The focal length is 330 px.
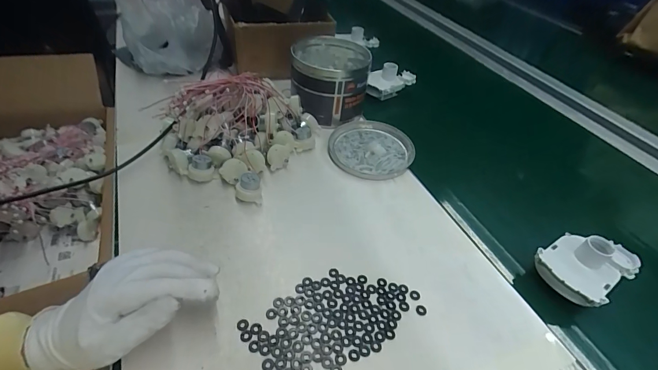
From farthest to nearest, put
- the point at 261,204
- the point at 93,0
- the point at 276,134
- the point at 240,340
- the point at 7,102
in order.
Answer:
the point at 93,0 → the point at 7,102 → the point at 276,134 → the point at 261,204 → the point at 240,340

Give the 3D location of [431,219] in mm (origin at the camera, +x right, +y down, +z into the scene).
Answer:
(129, 44, 423)

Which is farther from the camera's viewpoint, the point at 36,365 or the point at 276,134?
the point at 276,134

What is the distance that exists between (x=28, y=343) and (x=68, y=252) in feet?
0.936

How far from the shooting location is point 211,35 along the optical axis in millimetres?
556

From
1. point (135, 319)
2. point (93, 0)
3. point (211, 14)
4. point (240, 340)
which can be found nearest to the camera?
point (135, 319)

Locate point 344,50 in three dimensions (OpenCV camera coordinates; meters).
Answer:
(0.026, -0.230, 0.570)

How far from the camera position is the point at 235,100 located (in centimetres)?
45.8

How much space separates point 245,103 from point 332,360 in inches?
12.81

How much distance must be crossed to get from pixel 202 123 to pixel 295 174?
0.142 m

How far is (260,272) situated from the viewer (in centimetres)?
35.7

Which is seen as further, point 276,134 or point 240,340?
point 276,134

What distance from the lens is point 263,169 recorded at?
0.453 meters

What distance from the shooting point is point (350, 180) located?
0.471 meters

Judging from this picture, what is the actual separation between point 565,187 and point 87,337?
1.359 m

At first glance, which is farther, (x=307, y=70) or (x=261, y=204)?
(x=307, y=70)

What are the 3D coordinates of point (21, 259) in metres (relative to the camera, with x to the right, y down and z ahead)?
(-0.452, 0.109, 0.491)

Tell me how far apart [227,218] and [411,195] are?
24.2 centimetres

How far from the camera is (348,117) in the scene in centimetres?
54.7

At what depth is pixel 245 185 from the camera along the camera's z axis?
0.408 metres

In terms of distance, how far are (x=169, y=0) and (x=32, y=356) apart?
20.37 inches

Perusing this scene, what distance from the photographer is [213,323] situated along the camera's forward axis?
31.0 cm

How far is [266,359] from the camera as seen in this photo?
294mm
